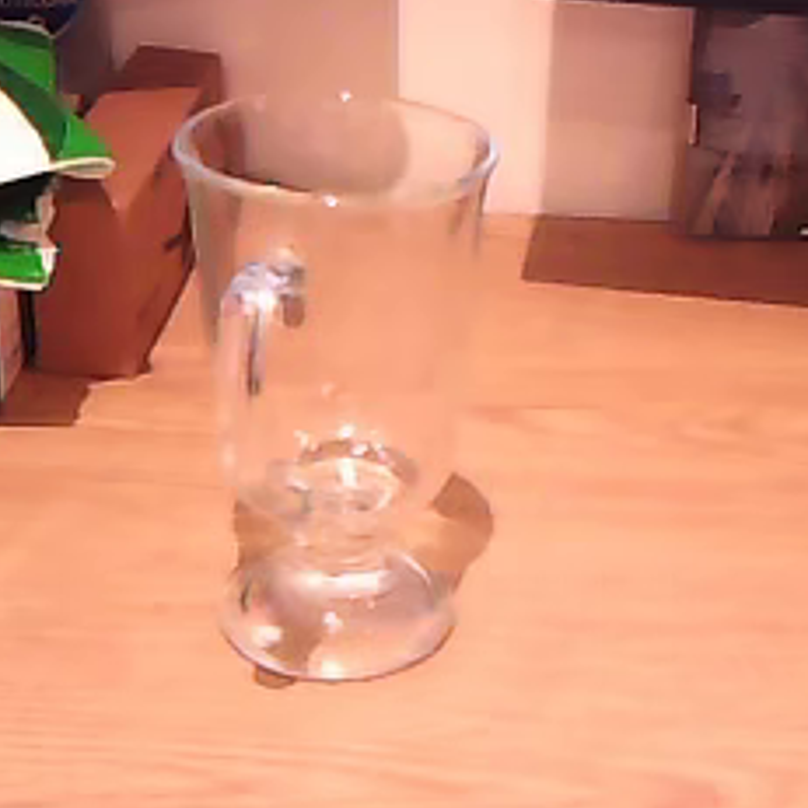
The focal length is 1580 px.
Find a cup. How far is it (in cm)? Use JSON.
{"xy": [334, 376], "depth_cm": 30.2}
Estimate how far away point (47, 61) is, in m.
0.450
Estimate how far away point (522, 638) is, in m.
0.364
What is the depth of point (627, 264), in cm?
55.8
